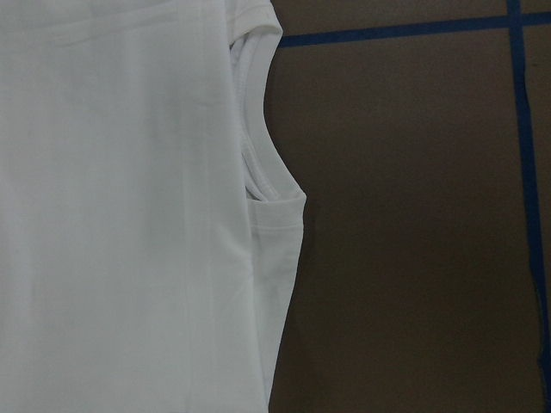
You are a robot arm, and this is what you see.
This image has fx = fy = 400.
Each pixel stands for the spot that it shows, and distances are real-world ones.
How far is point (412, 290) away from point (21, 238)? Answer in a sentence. The segment joining point (412, 290) and point (21, 238) has a length of 33.0 centimetres.
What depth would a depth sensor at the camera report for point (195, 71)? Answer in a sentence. Relative to the camera, point (195, 71) sits at a depth of 34.1 centimetres.
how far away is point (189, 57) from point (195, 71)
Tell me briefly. Between point (195, 71) and point (189, 57), the distance is 1.5 centimetres.
